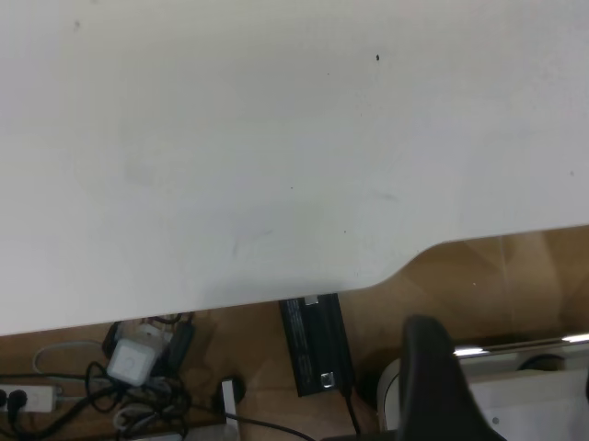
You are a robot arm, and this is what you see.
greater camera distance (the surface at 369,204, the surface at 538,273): The surface at 538,273
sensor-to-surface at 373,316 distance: 125.6 cm
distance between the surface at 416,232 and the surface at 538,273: 98.6 cm
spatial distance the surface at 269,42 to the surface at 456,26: 13.1 cm
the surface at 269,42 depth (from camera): 39.8 cm
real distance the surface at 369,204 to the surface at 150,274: 15.8 cm
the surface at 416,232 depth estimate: 38.8 cm
